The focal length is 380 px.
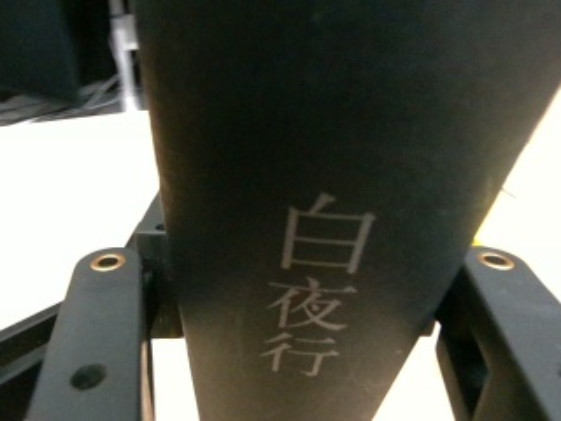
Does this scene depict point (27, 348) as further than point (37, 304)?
No

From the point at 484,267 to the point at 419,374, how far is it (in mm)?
116

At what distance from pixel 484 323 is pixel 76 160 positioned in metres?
0.282

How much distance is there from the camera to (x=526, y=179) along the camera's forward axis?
0.308 m

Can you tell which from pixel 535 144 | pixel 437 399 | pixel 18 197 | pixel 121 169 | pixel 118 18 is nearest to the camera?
pixel 437 399

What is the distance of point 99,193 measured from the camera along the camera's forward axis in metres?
0.243

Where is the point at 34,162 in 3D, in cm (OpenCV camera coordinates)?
(-17.8, -3.5, 26.2)

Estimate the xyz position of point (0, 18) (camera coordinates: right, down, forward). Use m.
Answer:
(-0.999, -0.687, 1.284)

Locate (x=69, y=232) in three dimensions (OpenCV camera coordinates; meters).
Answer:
(-0.123, 0.013, 0.213)

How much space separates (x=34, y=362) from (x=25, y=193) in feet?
0.711

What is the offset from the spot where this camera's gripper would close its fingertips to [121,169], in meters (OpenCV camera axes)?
(-0.117, -0.032, 0.155)

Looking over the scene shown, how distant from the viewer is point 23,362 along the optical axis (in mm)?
60

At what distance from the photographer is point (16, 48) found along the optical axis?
1.338 metres

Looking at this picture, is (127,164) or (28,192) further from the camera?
(127,164)

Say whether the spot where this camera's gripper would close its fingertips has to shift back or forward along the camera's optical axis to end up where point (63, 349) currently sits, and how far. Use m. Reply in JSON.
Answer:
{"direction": "back", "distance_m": 0.059}

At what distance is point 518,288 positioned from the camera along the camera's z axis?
0.229ft

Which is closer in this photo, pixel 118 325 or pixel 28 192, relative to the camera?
pixel 118 325

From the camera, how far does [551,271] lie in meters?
0.232

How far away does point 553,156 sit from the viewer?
1.119ft

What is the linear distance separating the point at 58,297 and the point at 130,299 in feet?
0.471

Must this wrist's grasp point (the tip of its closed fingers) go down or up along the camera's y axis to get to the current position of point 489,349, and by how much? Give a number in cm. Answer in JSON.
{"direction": "down", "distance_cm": 2.0}

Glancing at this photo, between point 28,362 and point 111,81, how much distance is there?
6.476 feet

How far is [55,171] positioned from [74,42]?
1621mm

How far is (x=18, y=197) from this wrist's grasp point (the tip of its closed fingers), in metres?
0.208

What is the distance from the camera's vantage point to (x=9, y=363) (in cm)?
6.1

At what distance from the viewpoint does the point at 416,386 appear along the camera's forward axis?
16.6 cm

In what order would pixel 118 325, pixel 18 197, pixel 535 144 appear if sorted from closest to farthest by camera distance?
pixel 118 325
pixel 18 197
pixel 535 144
